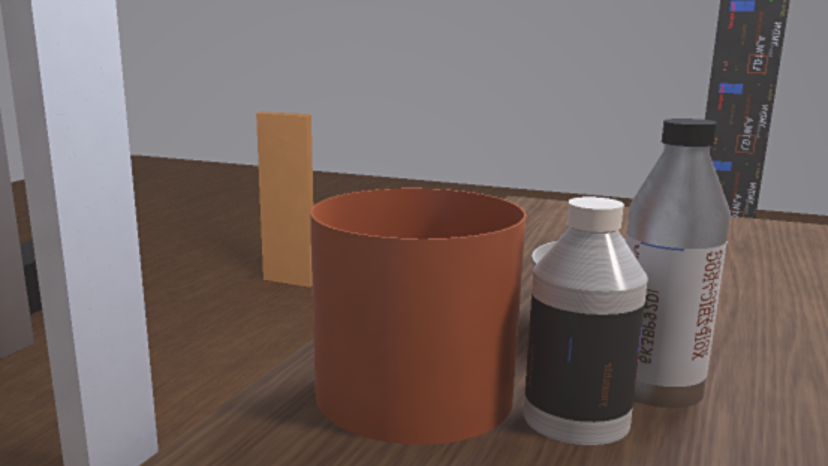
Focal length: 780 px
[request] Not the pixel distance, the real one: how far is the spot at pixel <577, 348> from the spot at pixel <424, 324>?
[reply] Approximately 8.8 cm
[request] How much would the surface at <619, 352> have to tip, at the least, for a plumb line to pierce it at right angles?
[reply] Approximately 90°
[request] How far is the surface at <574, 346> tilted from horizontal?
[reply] Approximately 90°
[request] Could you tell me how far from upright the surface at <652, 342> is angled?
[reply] Approximately 0°
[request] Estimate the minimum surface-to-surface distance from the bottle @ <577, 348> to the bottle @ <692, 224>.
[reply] Approximately 1.6 cm
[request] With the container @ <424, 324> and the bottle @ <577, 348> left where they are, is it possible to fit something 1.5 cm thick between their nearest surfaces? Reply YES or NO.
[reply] NO
